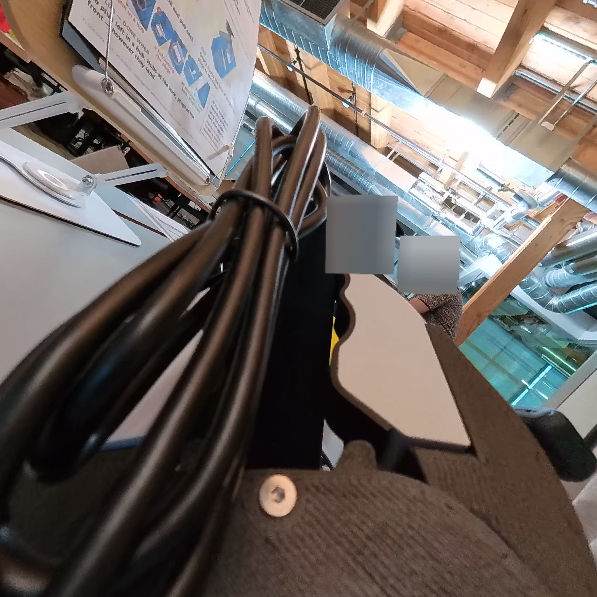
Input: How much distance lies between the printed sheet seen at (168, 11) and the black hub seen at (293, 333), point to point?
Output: 14.9 inches
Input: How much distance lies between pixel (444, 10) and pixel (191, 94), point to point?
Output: 142.6 inches
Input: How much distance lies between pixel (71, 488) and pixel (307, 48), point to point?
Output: 155.6 inches
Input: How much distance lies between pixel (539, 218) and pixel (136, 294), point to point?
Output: 179.1 inches
